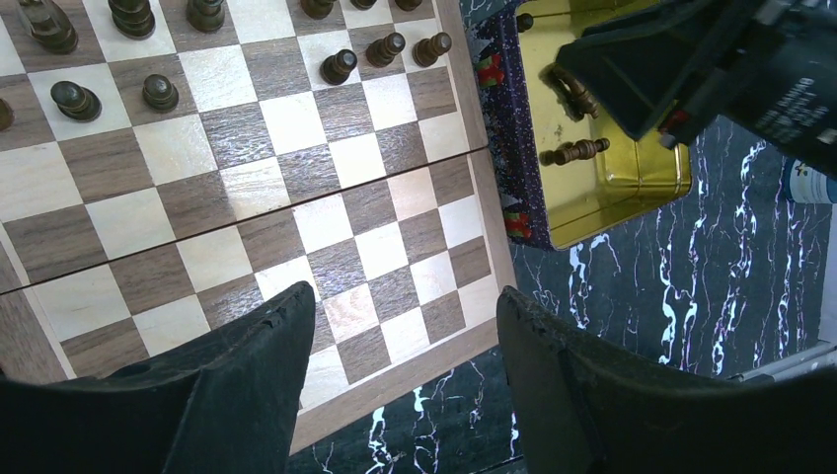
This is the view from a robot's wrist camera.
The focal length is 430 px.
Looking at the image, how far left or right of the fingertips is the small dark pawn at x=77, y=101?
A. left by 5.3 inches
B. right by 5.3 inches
A
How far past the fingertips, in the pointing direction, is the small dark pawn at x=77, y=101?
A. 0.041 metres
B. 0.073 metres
B
